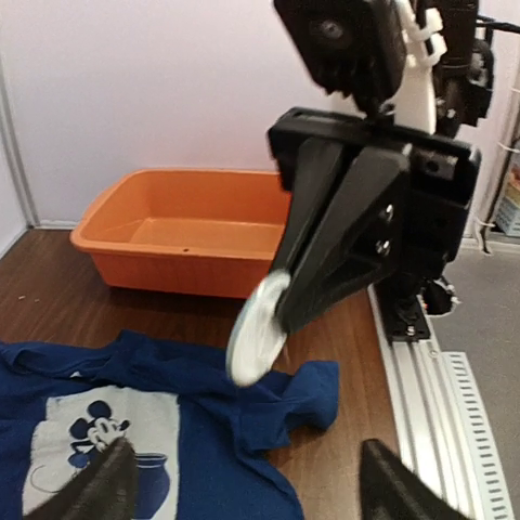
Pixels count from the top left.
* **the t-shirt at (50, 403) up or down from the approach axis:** down
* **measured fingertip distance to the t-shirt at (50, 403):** 15.4 in
